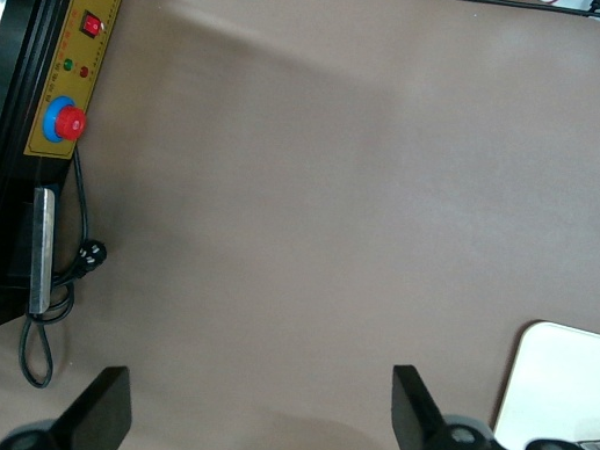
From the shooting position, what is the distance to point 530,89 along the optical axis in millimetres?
576

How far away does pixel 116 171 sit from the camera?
1.915ft

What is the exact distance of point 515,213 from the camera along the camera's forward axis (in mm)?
592

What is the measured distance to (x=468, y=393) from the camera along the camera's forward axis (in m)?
0.617

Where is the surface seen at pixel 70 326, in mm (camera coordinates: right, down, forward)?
(-304, 134, 606)

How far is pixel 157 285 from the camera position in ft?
1.962

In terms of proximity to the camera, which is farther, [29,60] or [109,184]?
[109,184]

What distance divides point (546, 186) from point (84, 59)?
59.4 cm

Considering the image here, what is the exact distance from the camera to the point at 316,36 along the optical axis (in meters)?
0.568

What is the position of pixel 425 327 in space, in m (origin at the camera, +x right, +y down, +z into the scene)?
(0.169, 0.138, 0.605)

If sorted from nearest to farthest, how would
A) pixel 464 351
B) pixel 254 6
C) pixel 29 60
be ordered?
pixel 29 60 → pixel 254 6 → pixel 464 351

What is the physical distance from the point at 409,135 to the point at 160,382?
1.523 ft

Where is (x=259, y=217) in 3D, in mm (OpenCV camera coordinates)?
(-53, -10, 590)

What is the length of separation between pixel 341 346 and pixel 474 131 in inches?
13.16

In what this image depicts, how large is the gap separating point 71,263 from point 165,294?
0.121 metres

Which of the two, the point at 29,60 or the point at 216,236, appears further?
the point at 216,236

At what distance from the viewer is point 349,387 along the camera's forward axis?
612 millimetres

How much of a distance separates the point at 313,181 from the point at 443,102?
19.8 cm

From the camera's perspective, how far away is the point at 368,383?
612 millimetres

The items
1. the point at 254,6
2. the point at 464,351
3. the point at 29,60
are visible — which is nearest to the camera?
the point at 29,60

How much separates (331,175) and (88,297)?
0.357 m

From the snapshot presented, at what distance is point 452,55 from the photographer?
0.570m
